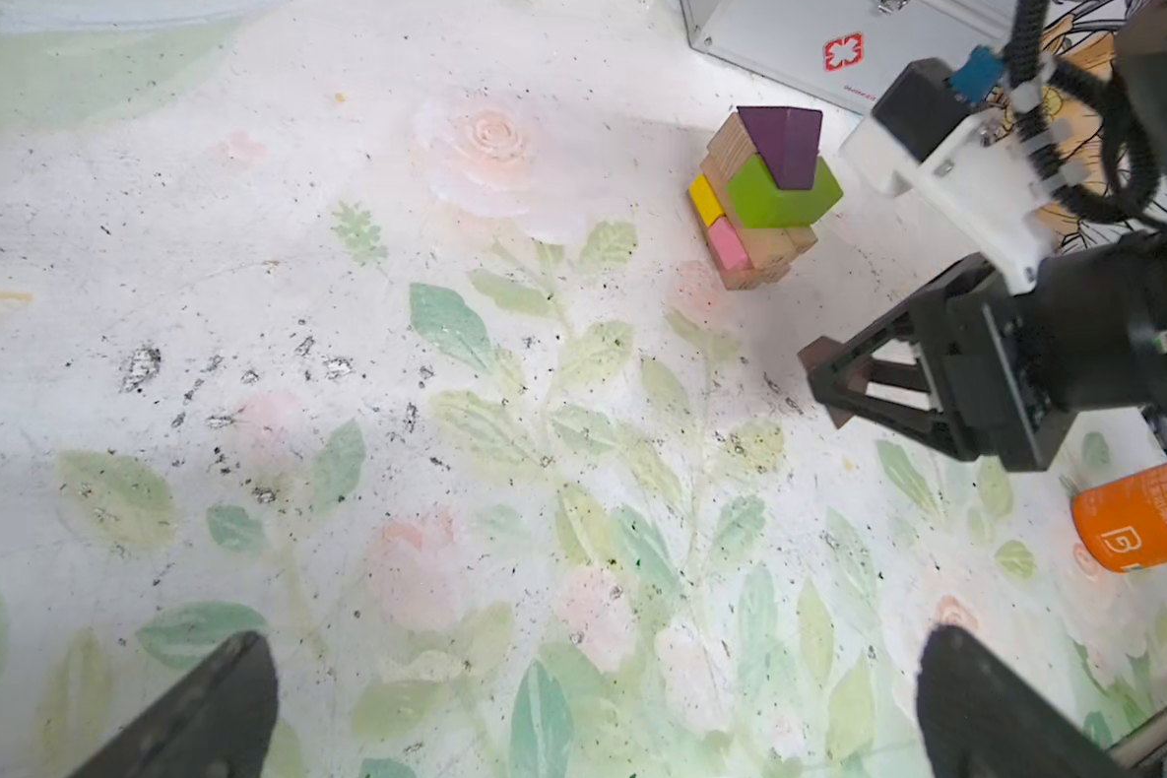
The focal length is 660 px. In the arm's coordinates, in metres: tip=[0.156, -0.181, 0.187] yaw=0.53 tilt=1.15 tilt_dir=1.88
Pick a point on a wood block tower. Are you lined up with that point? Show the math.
Wood block tower: pixel (765, 199)
Going straight down, the gripper lands at: (360, 763)
Error right in the image: about 0.160 m
Error up in the image: about 0.247 m
Image right, in the arm's axes = (cos(yaw), sin(yaw)) = (cos(0.53), sin(0.53)) = (0.863, 0.506)
Image up, in the arm's axes = (-sin(yaw), cos(yaw)) = (-0.506, 0.863)
Move = error right * image right + error up * image up = 0.160 * (0.863, 0.506) + 0.247 * (-0.506, 0.863) = (0.013, 0.294) m
Goal = tip + move = (0.156, -0.181) + (0.013, 0.294) = (0.169, 0.113) m
Length of the move = sqrt(0.013^2 + 0.294^2) = 0.294 m
Lined up (within 0.02 m)? 0.294 >= 0.02, so no
